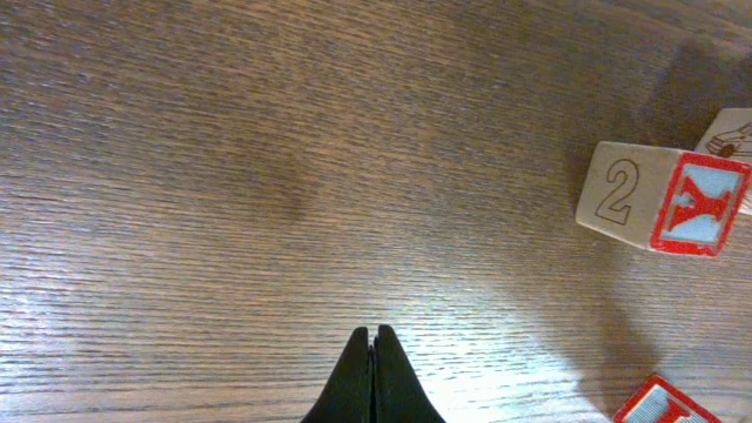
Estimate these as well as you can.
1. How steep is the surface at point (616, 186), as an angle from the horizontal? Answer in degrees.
88°
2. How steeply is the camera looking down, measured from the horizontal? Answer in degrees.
72°
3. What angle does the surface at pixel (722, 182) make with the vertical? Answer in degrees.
88°
